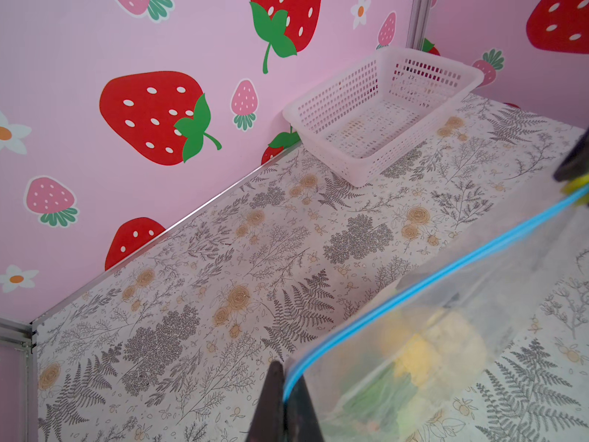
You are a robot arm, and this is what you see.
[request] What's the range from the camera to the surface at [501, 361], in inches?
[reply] 13.1 in
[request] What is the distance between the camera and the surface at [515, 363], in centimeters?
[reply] 32.9 cm
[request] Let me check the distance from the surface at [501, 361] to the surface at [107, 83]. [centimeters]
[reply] 70.1 cm
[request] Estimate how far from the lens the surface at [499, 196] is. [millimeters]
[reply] 475 mm
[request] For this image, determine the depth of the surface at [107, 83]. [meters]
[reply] 0.400 m
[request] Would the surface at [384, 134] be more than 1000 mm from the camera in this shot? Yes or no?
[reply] no
